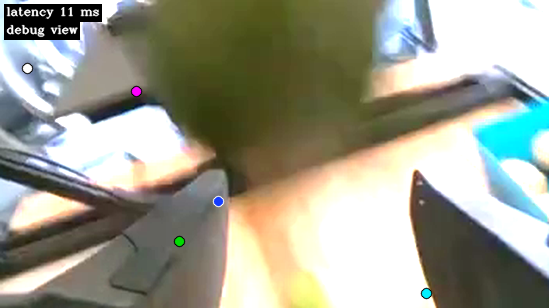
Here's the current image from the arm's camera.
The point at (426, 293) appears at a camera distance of 46.1 centimeters.
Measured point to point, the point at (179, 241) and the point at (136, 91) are 87.7 centimeters apart.
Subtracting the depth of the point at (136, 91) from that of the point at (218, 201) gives -81.9 centimeters.
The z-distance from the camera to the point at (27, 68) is 200.6 centimeters.
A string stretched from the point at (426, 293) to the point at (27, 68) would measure 196.5 centimeters.
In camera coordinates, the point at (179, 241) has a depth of 7.2 centimeters.
